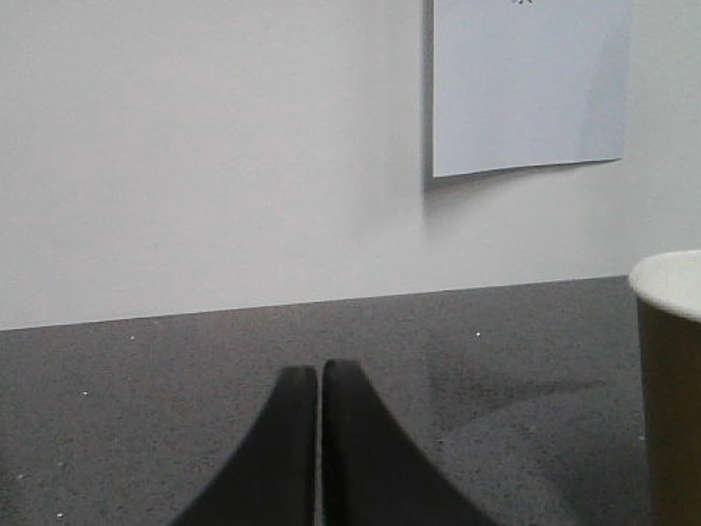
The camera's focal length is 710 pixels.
(1) Which is the more faraway one, the spot at pixel x=537, y=444 or the spot at pixel x=256, y=10?
Solution: The spot at pixel x=256, y=10
(2) How far is the spot at pixel x=537, y=444 located from the spot at pixel x=395, y=49?
Solution: 36.7 cm
(3) Please tell me the depth of the spot at pixel x=444, y=211 as seen from the camera.
Solution: 67.0 cm
(4) Which is further into the scene, the spot at pixel x=6, y=515 or the spot at pixel x=395, y=49?
Solution: The spot at pixel x=395, y=49
(5) Would you say the spot at pixel x=256, y=355 lies more than 70 cm from where the camera is? Write 1 for yes and 0 for no.
Solution: 0
